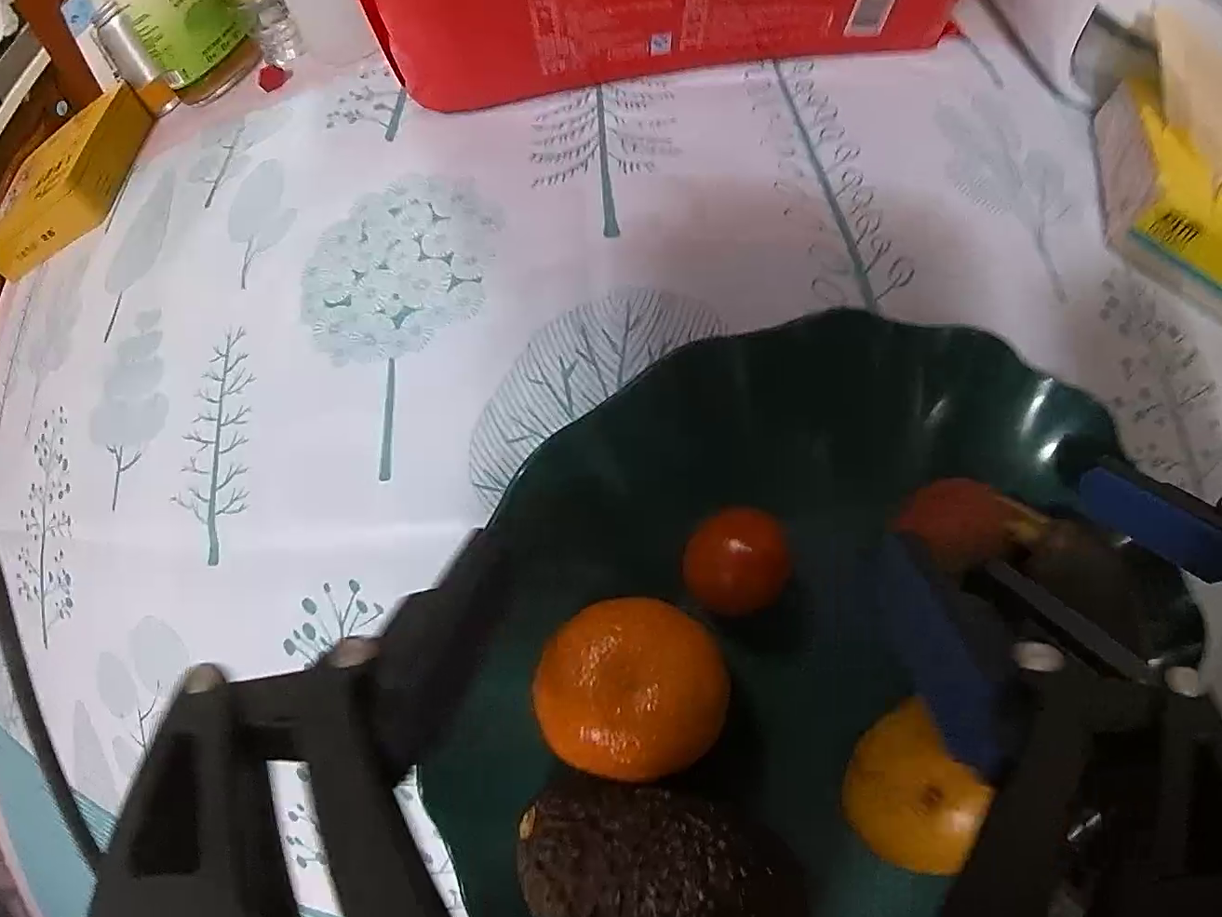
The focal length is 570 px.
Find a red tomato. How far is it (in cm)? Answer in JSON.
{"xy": [735, 562], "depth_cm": 13.1}
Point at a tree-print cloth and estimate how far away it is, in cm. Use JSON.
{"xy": [249, 411], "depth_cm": 17.0}
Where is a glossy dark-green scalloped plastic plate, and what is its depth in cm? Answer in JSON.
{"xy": [823, 419], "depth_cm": 16.1}
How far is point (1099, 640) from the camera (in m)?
0.087
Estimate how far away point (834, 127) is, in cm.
22.5
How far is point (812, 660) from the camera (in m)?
0.143
